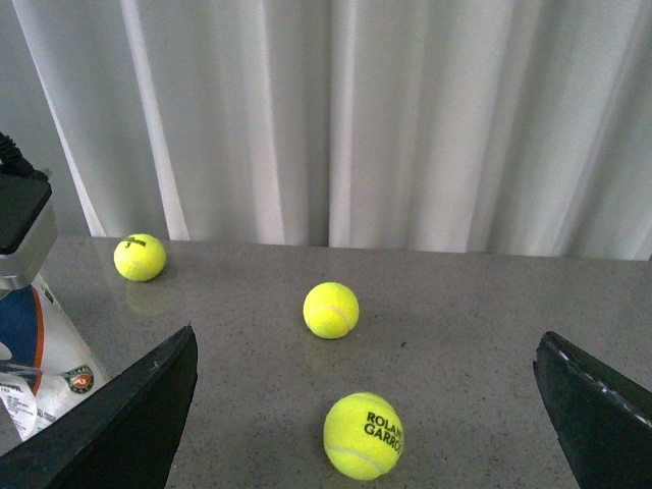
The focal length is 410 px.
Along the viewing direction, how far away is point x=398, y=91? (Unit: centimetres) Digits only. 56.6
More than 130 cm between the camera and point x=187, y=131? No
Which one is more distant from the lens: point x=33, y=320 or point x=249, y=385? point x=249, y=385
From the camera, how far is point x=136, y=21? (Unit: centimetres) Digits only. 50.6
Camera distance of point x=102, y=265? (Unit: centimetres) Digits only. 63.2
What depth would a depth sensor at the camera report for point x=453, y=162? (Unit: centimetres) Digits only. 60.5
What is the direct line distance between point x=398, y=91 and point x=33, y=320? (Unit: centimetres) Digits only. 50.2
